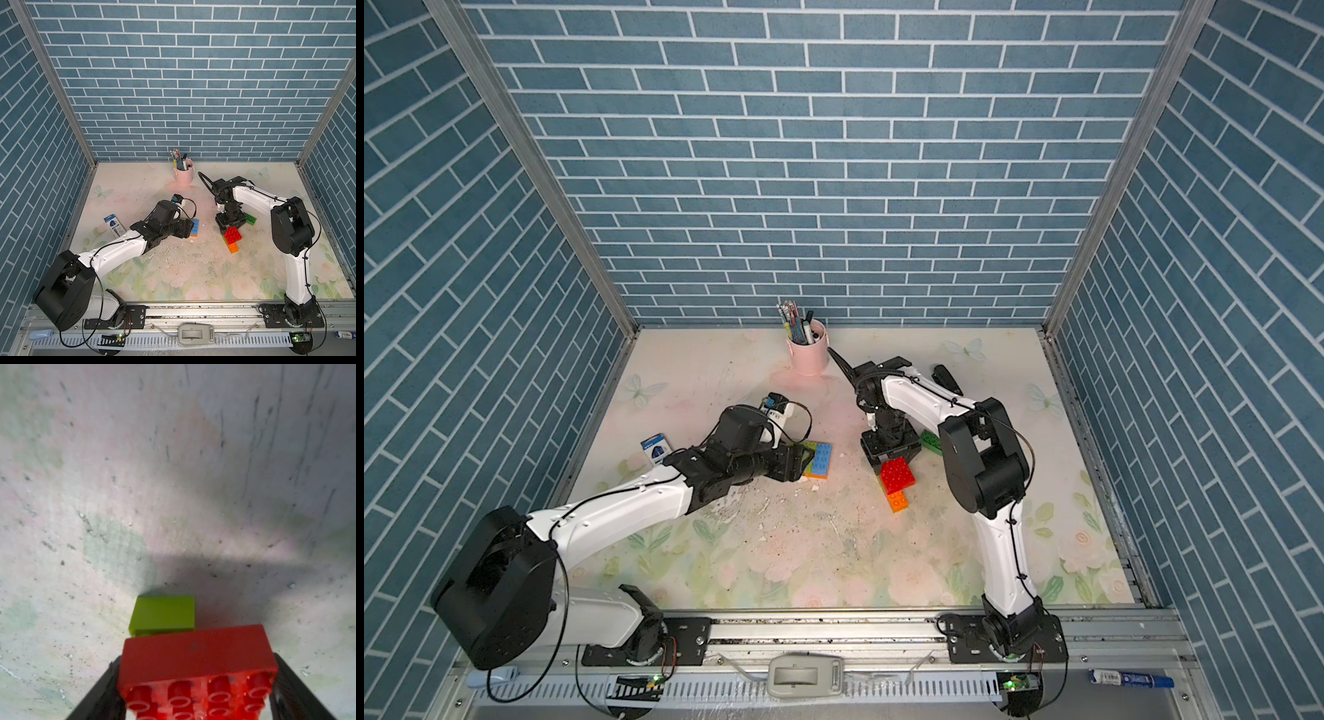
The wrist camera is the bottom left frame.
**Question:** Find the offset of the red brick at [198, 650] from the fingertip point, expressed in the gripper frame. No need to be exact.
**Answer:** I'd say 2mm right, 18mm up and 8mm back.

